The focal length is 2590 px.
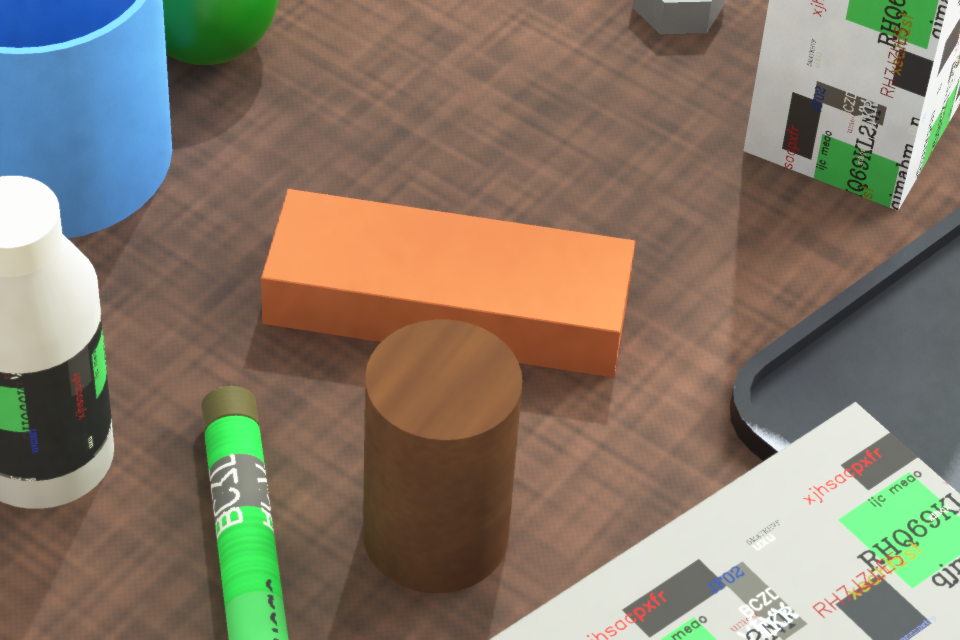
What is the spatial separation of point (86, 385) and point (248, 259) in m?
0.124

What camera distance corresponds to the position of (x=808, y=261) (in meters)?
0.942

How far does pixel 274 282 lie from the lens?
35.14 inches

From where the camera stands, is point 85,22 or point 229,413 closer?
point 229,413

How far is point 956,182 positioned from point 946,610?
10.06 inches

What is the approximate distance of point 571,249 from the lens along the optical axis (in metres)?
0.907

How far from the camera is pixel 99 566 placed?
0.839m

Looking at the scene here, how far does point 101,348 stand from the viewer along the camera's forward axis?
0.825 metres

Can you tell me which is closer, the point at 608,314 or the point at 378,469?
the point at 378,469

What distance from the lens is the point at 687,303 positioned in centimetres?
92.6

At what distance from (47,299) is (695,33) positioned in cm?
33.4

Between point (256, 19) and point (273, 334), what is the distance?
0.435 feet

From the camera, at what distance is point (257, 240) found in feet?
3.073

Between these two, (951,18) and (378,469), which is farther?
(951,18)

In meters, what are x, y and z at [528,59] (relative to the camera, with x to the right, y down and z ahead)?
(0.019, -0.101, 1.006)

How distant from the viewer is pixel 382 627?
82.8 cm

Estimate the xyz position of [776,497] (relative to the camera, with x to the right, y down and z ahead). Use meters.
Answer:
(0.090, 0.054, 0.785)
